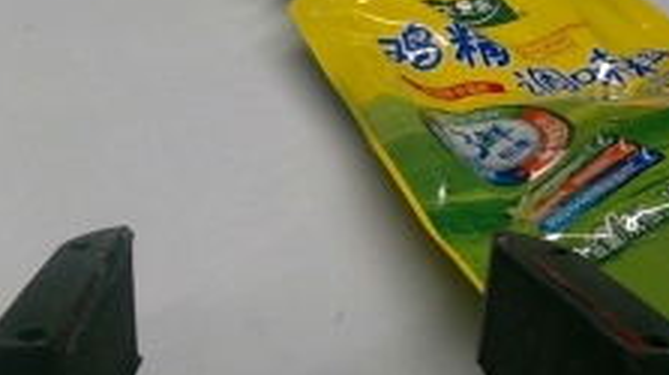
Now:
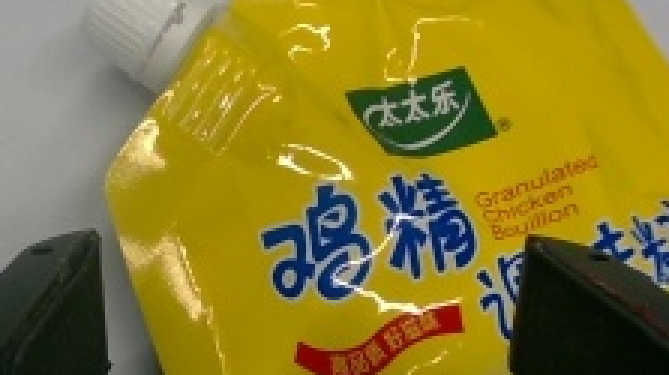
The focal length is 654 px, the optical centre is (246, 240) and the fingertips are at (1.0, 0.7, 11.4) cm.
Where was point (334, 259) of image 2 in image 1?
[419, 53]
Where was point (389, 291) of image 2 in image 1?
[456, 71]
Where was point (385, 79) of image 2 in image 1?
out of view
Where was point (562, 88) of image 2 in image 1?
[562, 0]
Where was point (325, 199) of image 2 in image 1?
[412, 30]
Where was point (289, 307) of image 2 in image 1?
[395, 67]
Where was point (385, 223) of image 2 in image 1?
[450, 41]
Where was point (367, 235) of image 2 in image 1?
[439, 47]
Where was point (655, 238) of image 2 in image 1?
[635, 61]
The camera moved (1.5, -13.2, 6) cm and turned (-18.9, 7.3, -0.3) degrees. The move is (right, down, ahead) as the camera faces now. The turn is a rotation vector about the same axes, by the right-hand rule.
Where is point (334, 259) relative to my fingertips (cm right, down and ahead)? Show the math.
Same point in image 1: (419, 53)
Lens distortion: small
With the camera's turn undone = (419, 53) rotated by (18.9, -7.3, 0.3) degrees = (355, -205)
Parallax in y = -205 − 259 = -464 px
Pixels from centre = -205 − 240 = -445 px
Depth = (focal length × move down − pixels from centre × move ahead) ÷ parallax = (654 × (-13.2) − (-445) × 6) ÷ (-464) = (-8632.8 − (-2670)) ÷ (-464) = -5962.8 ÷ (-464) = 12.9 cm
Right of the camera = (x − centre x) × depth ÷ focal length = (334 − 246) × 12.9 ÷ 654 = 1.7 cm
Down from the camera = (y − centre y) × depth ÷ focal length = (259 − 240) × 12.9 ÷ 654 = 0.4 cm
From the fingertips = (right, down, depth) − fingertips = (1.7, 0.4, 12.9) − (1.0, 0.7, 11.4) = (0.7, -0.3, 1.5) cm
Would closing now pinch that exact spot? maybe
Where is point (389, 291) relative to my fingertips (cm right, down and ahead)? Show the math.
Same point in image 1: (456, 71)
Lens distortion: small
With the camera's turn undone = (456, 71) rotated by (18.9, -7.3, 0.3) degrees = (393, -179)
Parallax in y = -179 − 291 = -470 px
Pixels from centre = -179 − 240 = -419 px
Depth = (focal length × move down − pixels from centre × move ahead) ÷ parallax = (654 × (-13.2) − (-419) × 6) ÷ (-470) = (-8632.8 − (-2514)) ÷ (-470) = -6118.8 ÷ (-470) = 13.0 cm
Right of the camera = (x − centre x) × depth ÷ focal length = (389 − 246) × 13.0 ÷ 654 = 2.8 cm
Down from the camera = (y − centre y) × depth ÷ focal length = (291 − 240) × 13.0 ÷ 654 = 1.0 cm
From the fingertips = (right, down, depth) − fingertips = (2.8, 1.0, 13.0) − (1.0, 0.7, 11.4) = (1.8, 0.3, 1.6) cm
Would closing now pinch that exact spot? maybe
